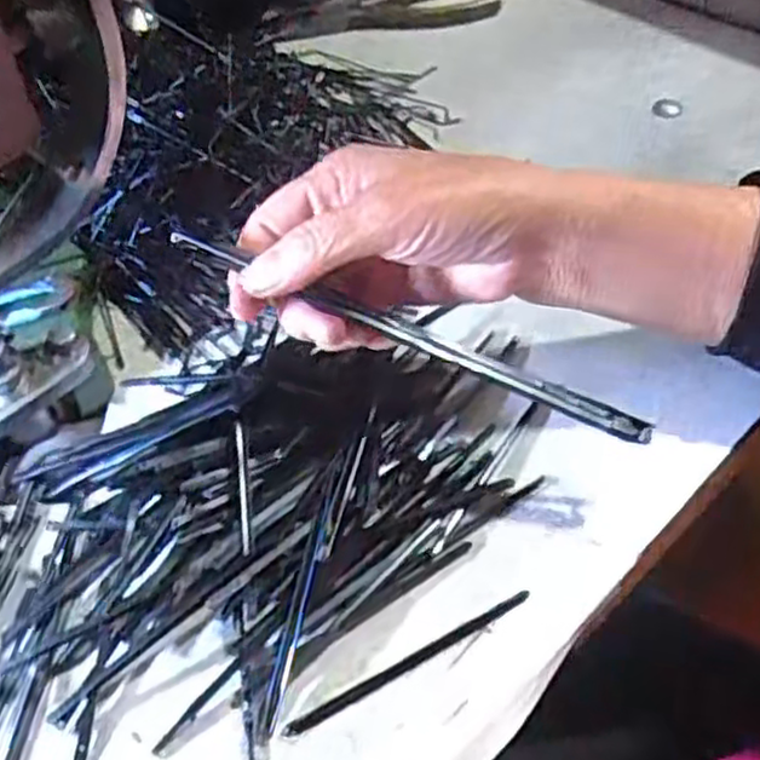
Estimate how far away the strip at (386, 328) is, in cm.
31.5
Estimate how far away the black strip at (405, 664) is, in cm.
30.3
